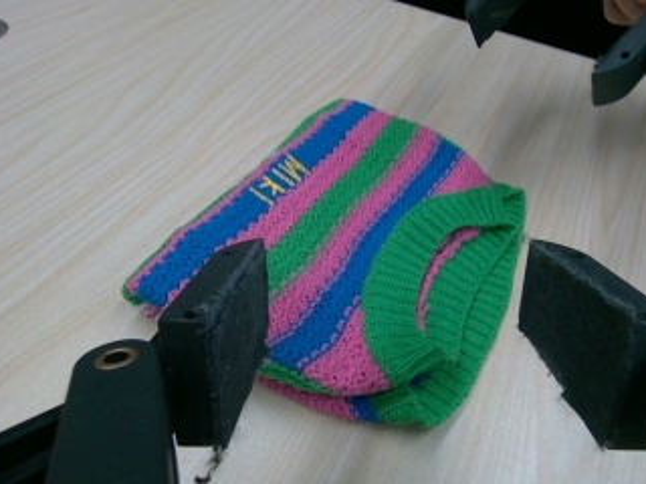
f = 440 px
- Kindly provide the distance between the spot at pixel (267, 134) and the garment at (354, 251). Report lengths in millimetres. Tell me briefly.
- Just about 116 mm.
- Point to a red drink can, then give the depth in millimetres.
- I can't see the red drink can here.
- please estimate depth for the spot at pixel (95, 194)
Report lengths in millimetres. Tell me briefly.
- The depth is 236 mm.
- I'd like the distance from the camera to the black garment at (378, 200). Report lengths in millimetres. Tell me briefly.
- I don't see any black garment in this image.
